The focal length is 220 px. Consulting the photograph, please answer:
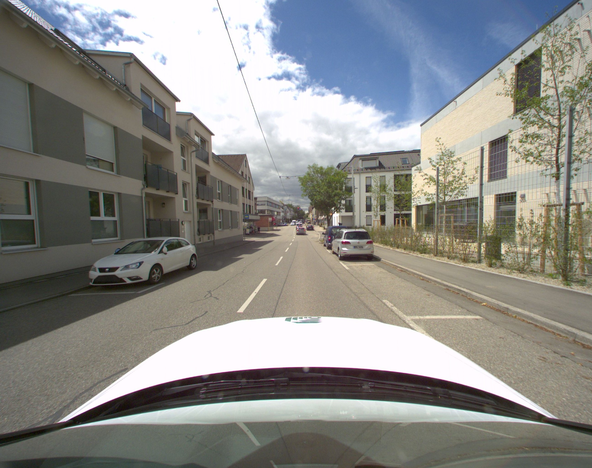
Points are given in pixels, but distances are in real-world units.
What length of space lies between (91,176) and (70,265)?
343cm

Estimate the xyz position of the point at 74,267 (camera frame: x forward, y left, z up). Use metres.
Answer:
(7.98, 8.12, -1.25)

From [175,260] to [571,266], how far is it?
441 inches

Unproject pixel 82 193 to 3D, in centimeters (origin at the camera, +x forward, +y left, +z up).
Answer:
(827, 814, 145)

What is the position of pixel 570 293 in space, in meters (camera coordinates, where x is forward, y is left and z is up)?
(4.51, -5.52, -1.22)

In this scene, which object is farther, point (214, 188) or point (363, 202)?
point (363, 202)

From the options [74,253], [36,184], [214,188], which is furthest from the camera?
[214,188]

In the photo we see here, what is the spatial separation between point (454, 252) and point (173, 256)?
1068cm

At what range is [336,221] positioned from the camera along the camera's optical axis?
3899 cm

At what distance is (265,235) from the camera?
40747mm

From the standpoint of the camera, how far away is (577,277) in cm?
525

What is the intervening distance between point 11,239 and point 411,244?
15.6 meters

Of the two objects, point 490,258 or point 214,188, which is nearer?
point 490,258

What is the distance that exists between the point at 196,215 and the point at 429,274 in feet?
53.0

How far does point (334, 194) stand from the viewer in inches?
853

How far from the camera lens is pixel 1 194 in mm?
6147

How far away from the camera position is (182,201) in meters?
15.3

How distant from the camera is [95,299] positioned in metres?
5.29

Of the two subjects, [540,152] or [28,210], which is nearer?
[540,152]

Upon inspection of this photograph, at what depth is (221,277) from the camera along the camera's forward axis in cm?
730

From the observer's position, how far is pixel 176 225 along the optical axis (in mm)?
14288

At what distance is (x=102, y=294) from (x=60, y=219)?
4.09m

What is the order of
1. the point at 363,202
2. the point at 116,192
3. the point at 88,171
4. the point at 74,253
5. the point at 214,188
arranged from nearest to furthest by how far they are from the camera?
the point at 74,253 < the point at 88,171 < the point at 116,192 < the point at 214,188 < the point at 363,202
